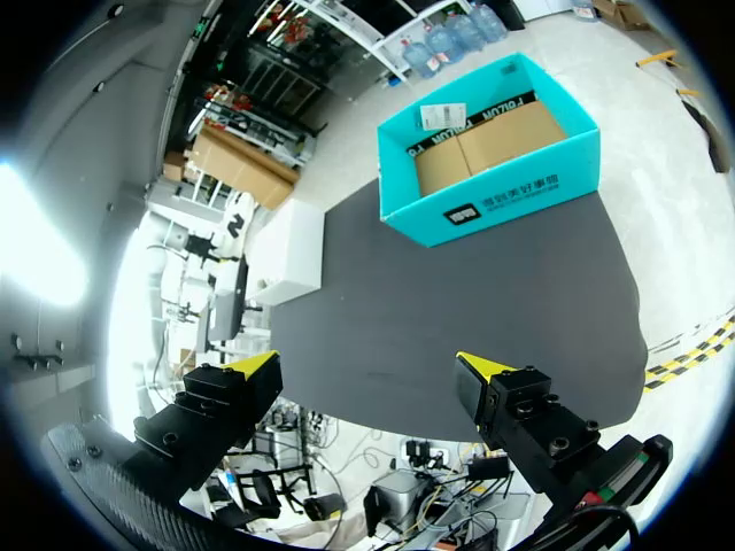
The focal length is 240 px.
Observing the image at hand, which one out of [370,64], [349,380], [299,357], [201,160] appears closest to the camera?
[349,380]

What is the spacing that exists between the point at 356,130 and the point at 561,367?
115.50 inches

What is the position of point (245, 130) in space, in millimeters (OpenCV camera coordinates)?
(-1733, -1968, 2701)

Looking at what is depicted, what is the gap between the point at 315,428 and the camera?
5.630ft

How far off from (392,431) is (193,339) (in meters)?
4.485

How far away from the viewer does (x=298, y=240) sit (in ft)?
2.533

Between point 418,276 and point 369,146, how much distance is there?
212.8 cm

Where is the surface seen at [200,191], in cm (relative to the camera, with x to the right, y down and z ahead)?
(-361.4, -169.6, 413.8)

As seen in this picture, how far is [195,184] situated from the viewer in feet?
13.283

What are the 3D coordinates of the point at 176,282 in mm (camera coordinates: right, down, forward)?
(-3386, 233, 3314)

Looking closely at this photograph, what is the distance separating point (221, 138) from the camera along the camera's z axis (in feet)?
8.495

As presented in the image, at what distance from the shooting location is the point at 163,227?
23.41 inches

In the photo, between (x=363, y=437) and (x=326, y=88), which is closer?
(x=363, y=437)

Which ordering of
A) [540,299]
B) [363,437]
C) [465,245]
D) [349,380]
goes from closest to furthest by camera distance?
[540,299] < [465,245] < [349,380] < [363,437]

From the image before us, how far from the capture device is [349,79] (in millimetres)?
2823

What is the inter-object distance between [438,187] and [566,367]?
0.467m

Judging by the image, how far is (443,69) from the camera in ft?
5.731

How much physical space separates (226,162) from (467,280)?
3.655m

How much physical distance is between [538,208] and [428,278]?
0.888ft

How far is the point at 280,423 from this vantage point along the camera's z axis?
76.63 inches

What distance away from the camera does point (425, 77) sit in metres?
1.849

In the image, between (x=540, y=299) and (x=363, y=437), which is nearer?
(x=540, y=299)

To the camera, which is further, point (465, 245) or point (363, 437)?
point (363, 437)
